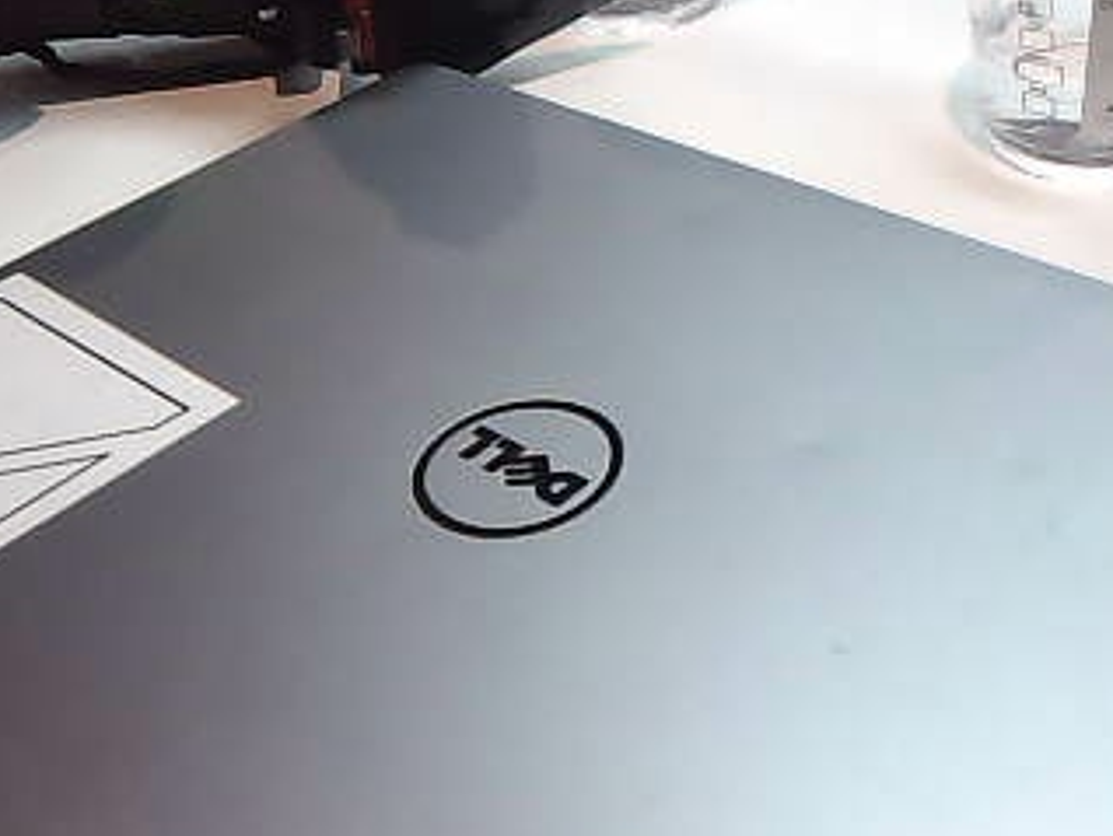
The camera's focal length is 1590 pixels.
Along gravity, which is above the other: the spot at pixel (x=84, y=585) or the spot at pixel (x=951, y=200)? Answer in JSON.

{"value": "spot at pixel (x=84, y=585)"}

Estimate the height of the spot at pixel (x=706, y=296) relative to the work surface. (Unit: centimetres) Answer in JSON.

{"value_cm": 2.3}

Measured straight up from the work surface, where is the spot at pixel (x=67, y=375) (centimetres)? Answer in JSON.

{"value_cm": 2.2}

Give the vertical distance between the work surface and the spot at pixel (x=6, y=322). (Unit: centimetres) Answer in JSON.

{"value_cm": 2.1}

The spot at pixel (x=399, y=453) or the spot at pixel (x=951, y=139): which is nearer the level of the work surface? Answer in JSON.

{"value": "spot at pixel (x=951, y=139)"}

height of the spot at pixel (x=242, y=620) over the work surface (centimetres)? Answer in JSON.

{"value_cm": 2.2}

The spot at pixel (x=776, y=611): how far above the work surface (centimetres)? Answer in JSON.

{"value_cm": 2.3}

